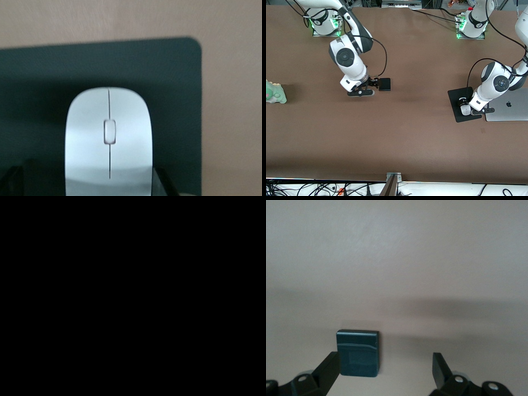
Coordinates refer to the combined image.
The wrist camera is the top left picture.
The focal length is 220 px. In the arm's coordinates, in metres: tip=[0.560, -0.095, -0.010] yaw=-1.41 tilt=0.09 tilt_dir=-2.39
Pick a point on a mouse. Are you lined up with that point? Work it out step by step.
Mouse: pixel (109, 151)
Where the gripper would land: (88, 172)
Gap right in the image ≈ 0.015 m
Gap up in the image ≈ 0.023 m
Image right, in the arm's axes = (cos(yaw), sin(yaw)) = (cos(-1.41), sin(-1.41)) = (0.160, -0.987)
Image up, in the arm's axes = (-sin(yaw), cos(yaw)) = (0.987, 0.160)
Move = gap right · image right + gap up · image up = 0.015 · (0.160, -0.987) + 0.023 · (0.987, 0.160) = (0.025, -0.011) m
New position = tip + move = (0.560, -0.095) + (0.025, -0.011) = (0.585, -0.106) m
Distance to move = √(0.025² + (-0.011)²) = 0.027 m
Lined up (within 0.02 m)? 0.027 ≥ 0.02, so no
